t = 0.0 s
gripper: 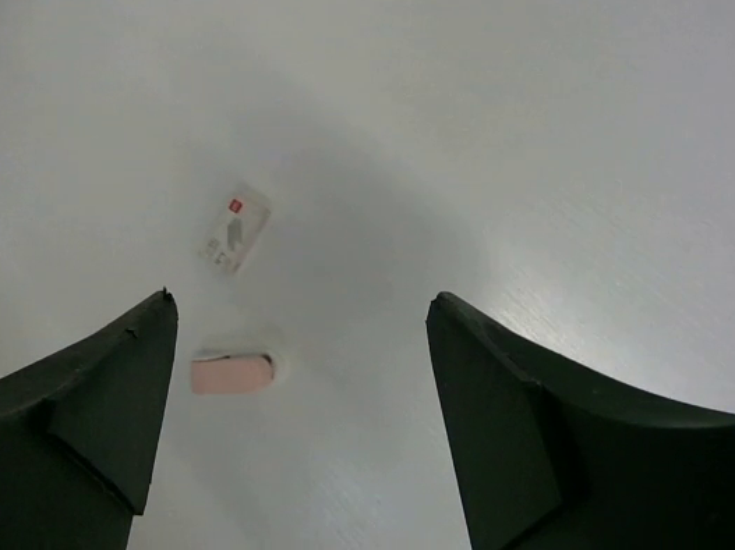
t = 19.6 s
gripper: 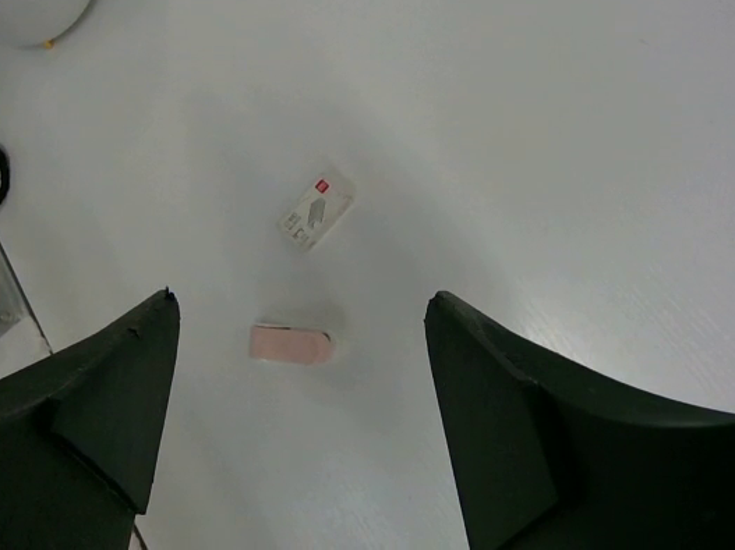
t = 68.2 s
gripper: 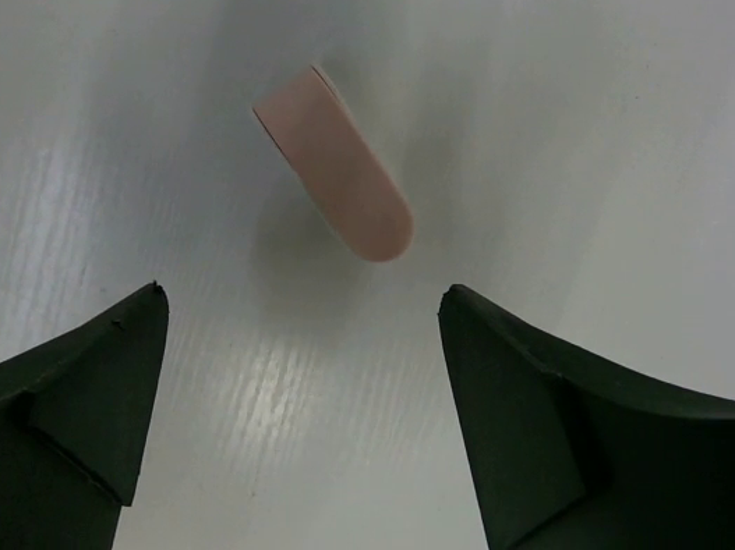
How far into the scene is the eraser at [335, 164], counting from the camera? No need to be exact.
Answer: It's about 6 in away.
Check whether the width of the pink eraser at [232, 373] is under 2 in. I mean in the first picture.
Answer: yep
